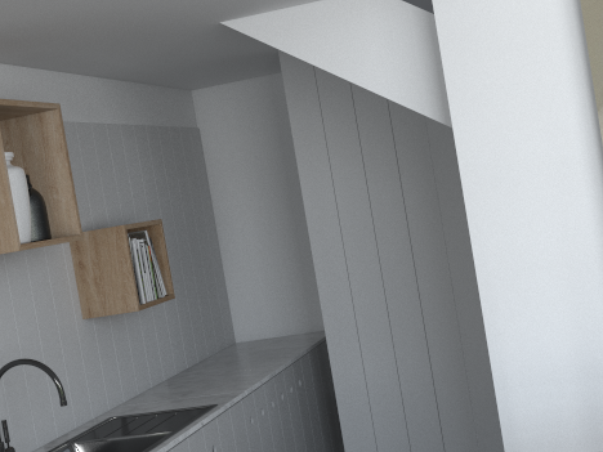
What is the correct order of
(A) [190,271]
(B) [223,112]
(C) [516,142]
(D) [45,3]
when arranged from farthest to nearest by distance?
(B) [223,112] → (A) [190,271] → (C) [516,142] → (D) [45,3]

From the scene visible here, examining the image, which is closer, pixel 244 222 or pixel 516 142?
pixel 516 142

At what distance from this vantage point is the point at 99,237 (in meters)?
4.47

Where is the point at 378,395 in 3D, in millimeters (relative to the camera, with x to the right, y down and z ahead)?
(350, 773, 5165)

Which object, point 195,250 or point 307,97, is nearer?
point 307,97

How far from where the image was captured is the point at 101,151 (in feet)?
16.2

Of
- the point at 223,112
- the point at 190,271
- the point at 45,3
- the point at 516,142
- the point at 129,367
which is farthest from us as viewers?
the point at 223,112

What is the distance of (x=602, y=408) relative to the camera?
3.74 meters

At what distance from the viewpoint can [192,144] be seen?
6.07 metres

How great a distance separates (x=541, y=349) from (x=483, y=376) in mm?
1292

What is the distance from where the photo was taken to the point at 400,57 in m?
4.00

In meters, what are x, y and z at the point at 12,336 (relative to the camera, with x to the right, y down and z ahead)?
(-1.01, 0.39, 3.98)

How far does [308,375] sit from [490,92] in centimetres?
212

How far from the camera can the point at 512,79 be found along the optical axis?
12.3ft

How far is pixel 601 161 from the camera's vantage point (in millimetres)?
3688

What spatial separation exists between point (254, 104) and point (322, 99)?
1.05 meters

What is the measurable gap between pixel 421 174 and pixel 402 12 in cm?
120

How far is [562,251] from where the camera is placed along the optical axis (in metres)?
3.74

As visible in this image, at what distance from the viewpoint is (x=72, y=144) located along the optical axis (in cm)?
468

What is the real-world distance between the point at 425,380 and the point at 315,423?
2.09ft

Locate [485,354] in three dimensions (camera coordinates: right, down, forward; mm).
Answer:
(812, 570, 5032)

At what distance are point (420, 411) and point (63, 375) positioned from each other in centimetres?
168

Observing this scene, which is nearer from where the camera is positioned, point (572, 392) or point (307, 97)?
point (572, 392)
